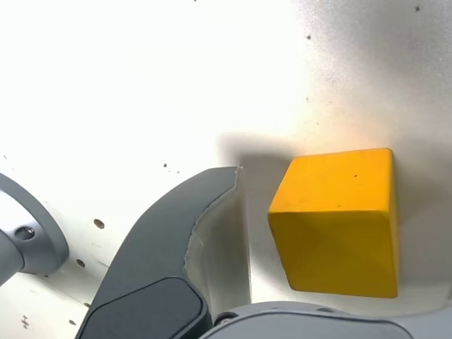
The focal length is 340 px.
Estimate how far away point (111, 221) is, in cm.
22.7
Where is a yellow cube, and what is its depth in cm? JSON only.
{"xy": [332, 214], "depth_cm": 10.7}
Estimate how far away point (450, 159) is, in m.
0.124
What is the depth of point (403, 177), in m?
0.134
